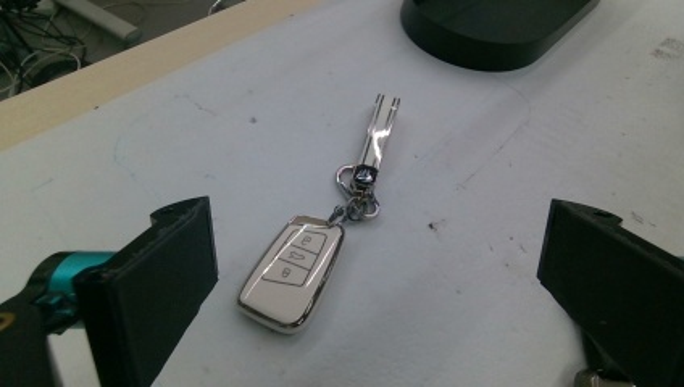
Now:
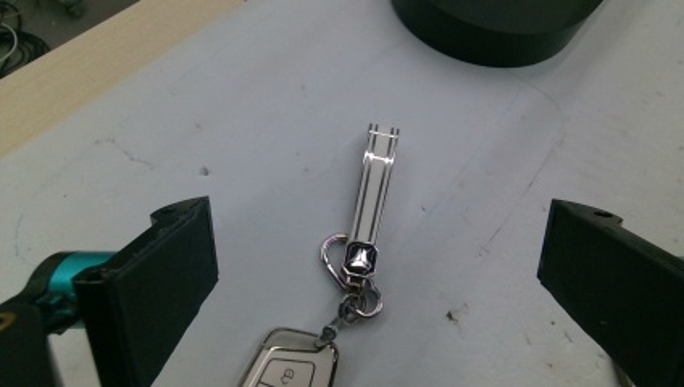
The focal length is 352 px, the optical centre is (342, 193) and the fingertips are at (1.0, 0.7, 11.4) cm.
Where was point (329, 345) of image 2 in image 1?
[337, 226]
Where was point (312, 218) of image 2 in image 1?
[330, 154]
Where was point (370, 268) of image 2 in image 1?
[372, 181]
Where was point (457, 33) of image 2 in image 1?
[448, 41]
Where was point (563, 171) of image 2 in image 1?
[527, 141]
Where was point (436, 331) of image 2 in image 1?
[419, 234]
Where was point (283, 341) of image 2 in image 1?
[303, 221]
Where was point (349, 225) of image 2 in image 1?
[358, 161]
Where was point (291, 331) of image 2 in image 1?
[309, 218]
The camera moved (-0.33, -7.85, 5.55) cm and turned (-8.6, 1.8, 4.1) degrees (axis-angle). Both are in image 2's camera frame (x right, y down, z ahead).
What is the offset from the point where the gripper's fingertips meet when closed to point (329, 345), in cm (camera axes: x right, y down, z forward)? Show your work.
In image 1: (337, 226)
Lens distortion: small
Without the rotation = (337, 226) rotated by (8.6, -1.8, -4.1) degrees = (326, 174)
Parallax in y = 174 - 345 = -171 px
Pixels from centre = 174 - 193 = -19 px
Depth = (focal length × move down - pixels from centre × move ahead) / parallax = (352 × (-7.85) - (-19) × 5.55) / (-171) = (-2763.2 - (-105.45)) / (-171) = -2657.75 / (-171) = 15.5 cm
Right of the camera = (x - centre x) × depth / focal length = (329 - 342) × 15.5 / 352 = -0.6 cm
Down from the camera = (y - centre y) × depth / focal length = (345 - 193) × 15.5 / 352 = 6.7 cm
Offset = (right, down, depth) - fingertips = (-0.6, 6.7, 15.5) - (1.0, 0.7, 11.4) = (-1.6, 6.0, 4.1) cm
Between the fingers? no
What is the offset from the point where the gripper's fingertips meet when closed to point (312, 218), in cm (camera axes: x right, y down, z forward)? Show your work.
In image 1: (330, 154)
Lens distortion: small
Without the rotation = (330, 154) rotated by (8.6, -1.8, -4.1) degrees = (314, 101)
Parallax in y = 101 - 218 = -117 px
Pixels from centre = 101 - 193 = -92 px
Depth = (focal length × move down - pixels from centre × move ahead) / parallax = (352 × (-7.85) - (-92) × 5.55) / (-117) = (-2763.2 - (-510.6)) / (-117) = -2252.6 / (-117) = 19.3 cm
Right of the camera = (x - centre x) × depth / focal length = (312 - 342) × 19.3 / 352 = -1.6 cm
Down from the camera = (y - centre y) × depth / focal length = (218 - 193) × 19.3 / 352 = 1.4 cm
Offset = (right, down, depth) - fingertips = (-1.6, 1.4, 19.3) - (1.0, 0.7, 11.4) = (-2.6, 0.7, 7.9) cm
Between the fingers? no
